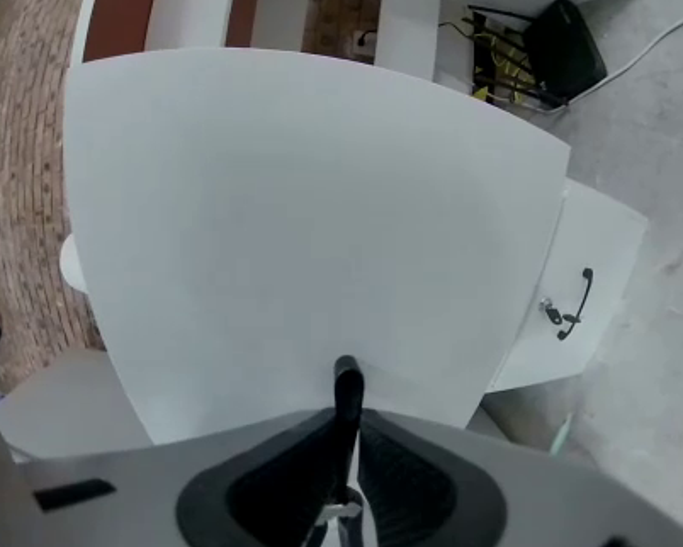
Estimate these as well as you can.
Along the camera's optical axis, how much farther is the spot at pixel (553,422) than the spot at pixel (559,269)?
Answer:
153 mm
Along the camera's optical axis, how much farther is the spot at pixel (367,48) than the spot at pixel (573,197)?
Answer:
454 mm
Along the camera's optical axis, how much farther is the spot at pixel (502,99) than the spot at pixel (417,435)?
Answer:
567 mm
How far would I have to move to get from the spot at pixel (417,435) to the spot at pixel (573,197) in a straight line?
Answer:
336 mm
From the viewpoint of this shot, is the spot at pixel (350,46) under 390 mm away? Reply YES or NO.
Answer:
NO
